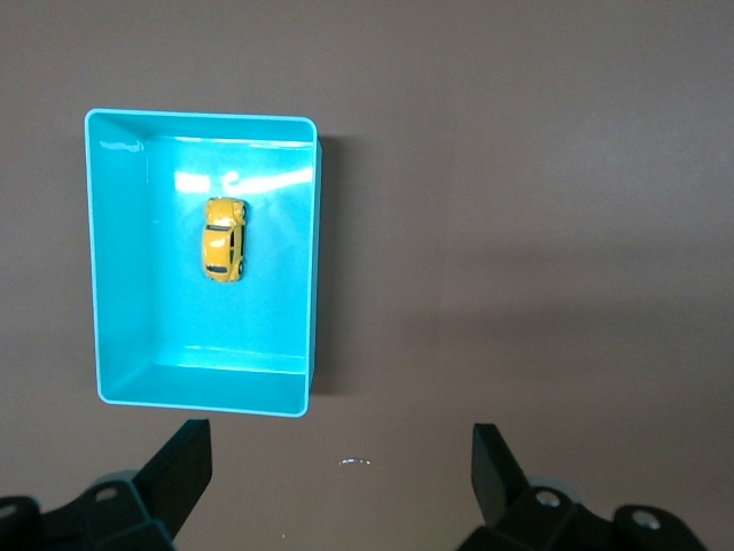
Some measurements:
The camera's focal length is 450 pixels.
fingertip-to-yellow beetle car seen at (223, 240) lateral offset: left: 166 mm
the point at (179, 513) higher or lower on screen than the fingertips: lower
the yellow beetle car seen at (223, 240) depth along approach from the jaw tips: 371 mm
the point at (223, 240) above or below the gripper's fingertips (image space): above
